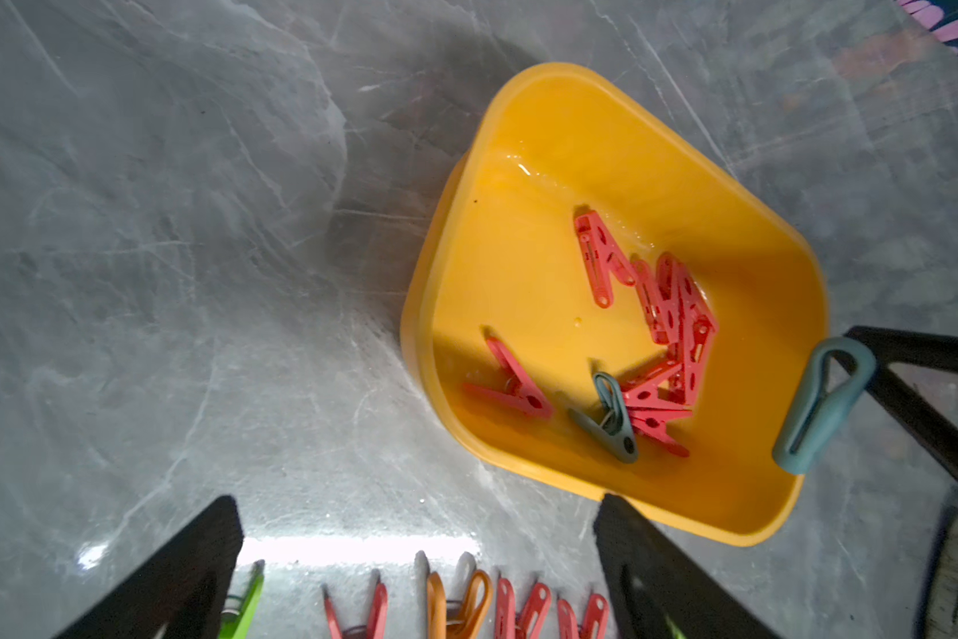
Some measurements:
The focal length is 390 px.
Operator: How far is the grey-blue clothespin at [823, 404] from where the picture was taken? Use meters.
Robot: Around 0.147 m.
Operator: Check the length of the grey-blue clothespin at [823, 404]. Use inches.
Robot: It's 2.2 in long.
